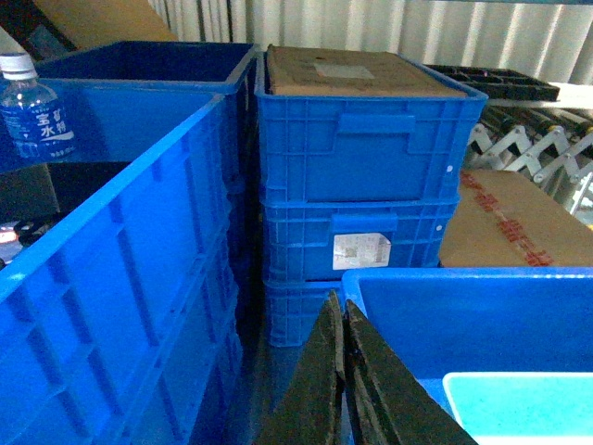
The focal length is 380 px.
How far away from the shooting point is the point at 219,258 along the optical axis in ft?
1.706

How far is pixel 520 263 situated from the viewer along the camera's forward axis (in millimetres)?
688

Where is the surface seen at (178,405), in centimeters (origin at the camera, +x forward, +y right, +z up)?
(38.9, -13.2, -18.2)

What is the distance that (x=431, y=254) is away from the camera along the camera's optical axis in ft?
2.117

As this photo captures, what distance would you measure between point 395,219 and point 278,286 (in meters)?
0.224

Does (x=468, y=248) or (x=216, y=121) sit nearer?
(x=216, y=121)

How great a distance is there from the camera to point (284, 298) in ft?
2.150

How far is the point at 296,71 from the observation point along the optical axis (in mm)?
613

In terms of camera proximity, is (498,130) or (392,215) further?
(498,130)

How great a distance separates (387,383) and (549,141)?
1198mm

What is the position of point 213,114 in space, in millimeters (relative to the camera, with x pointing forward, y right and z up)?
(430, -106, 135)

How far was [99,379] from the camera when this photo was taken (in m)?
0.242

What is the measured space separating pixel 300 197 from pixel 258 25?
1.109 meters

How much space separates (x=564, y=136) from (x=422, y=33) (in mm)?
690

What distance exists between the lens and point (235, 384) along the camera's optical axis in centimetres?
66.1

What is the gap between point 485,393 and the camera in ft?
1.219

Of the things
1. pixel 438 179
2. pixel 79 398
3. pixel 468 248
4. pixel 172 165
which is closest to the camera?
pixel 79 398

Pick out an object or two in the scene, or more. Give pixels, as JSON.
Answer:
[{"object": "water bottle", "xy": [32, 107]}, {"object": "large bin", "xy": [463, 275]}]
